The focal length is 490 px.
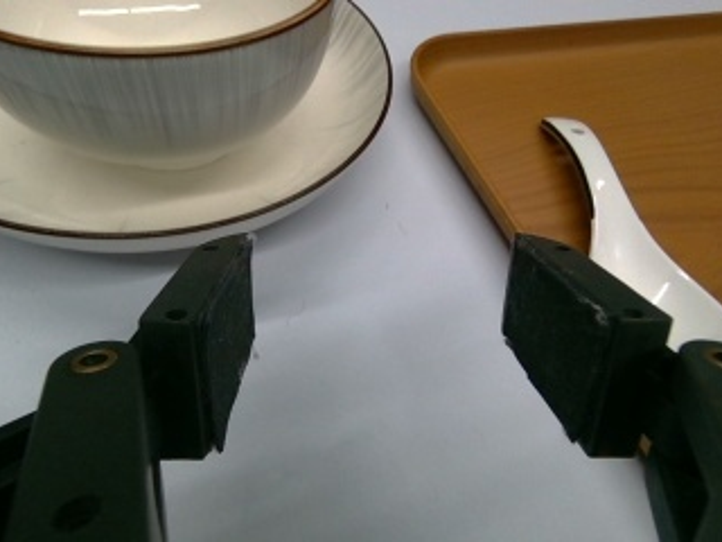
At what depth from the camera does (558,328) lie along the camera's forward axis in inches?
3.39

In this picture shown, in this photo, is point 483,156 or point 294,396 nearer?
point 294,396

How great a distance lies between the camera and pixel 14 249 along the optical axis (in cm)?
14.6

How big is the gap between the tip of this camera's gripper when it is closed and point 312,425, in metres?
0.048

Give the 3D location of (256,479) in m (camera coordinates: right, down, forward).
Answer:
(-0.026, 0.052, 0.121)

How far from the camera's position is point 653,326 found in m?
0.074

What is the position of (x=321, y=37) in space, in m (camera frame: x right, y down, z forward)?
(-0.011, -0.067, 0.140)

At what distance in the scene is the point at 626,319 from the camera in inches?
2.88

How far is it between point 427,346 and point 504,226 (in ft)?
0.190

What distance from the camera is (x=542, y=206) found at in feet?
0.626

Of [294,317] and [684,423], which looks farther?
[294,317]

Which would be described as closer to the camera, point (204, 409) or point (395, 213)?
point (204, 409)

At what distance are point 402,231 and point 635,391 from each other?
10.9cm

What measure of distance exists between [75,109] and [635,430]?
0.138 m

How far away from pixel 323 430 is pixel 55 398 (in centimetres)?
8.0

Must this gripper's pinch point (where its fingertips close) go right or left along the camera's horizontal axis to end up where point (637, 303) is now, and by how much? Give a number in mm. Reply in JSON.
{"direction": "right", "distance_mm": 37}

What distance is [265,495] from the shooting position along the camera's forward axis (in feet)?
0.390

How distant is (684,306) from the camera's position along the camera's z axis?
0.526 feet

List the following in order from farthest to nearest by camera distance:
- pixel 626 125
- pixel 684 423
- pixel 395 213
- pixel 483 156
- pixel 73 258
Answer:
pixel 626 125 → pixel 483 156 → pixel 395 213 → pixel 73 258 → pixel 684 423

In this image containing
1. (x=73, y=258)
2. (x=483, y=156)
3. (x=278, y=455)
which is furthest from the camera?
(x=483, y=156)

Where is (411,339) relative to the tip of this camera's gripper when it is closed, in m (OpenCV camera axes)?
(0.009, 0.019, 0.039)

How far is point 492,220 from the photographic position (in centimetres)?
18.9

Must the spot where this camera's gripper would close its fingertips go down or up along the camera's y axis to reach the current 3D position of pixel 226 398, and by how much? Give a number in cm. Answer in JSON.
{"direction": "down", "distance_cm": 2.0}

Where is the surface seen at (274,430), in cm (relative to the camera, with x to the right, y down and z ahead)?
(-2.3, 4.2, 12.8)

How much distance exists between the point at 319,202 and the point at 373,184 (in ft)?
0.080

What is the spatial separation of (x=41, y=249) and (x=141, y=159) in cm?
4.3

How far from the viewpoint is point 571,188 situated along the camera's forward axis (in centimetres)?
20.0
